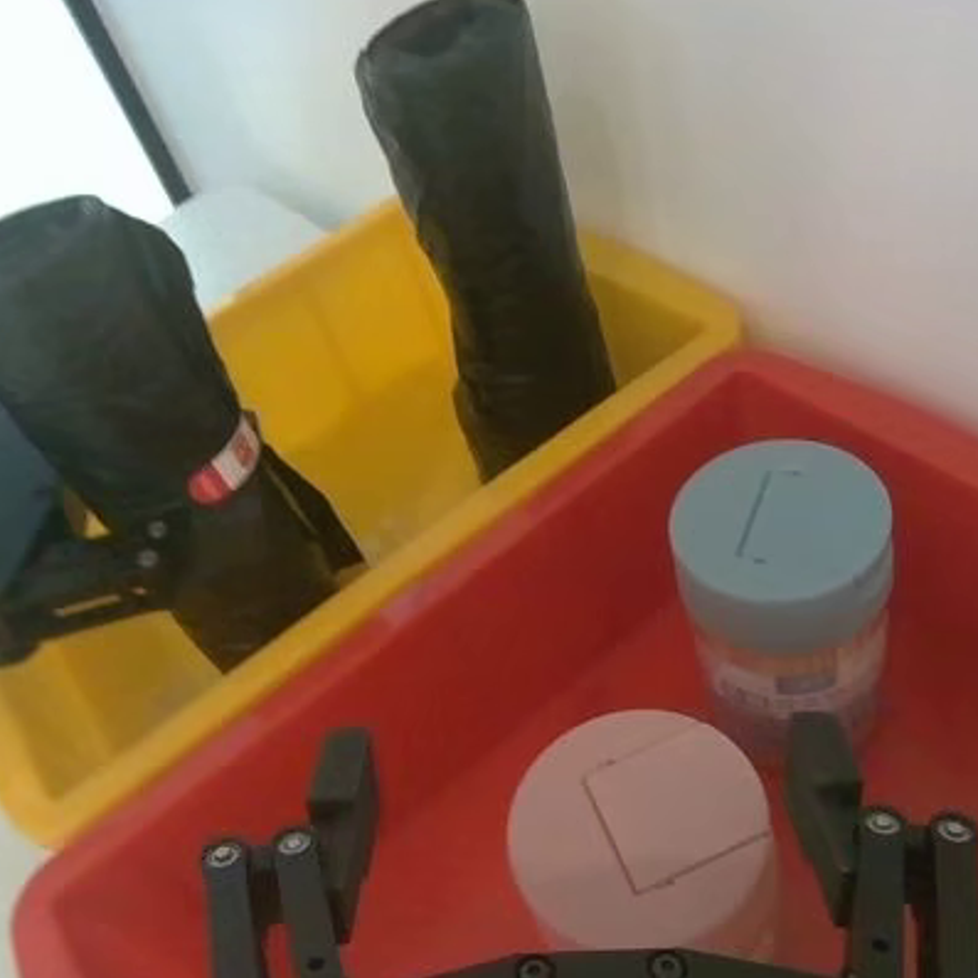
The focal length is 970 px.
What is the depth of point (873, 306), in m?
0.26
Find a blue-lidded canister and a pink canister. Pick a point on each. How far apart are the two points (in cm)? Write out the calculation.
Blue-lidded canister: at (784, 580), depth: about 20.7 cm
Pink canister: at (641, 843), depth: about 17.7 cm
Gap in the image plane: about 5.9 cm
Depth gap = 20.7 - 17.7 = 3.0 cm
Straight-line distance = sqrt(gap in the image plane^2 + depth gap^2) = sqrt(5.9^2 + 3.0^2) = 6.6 cm
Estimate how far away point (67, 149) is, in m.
0.73
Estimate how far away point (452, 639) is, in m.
0.26
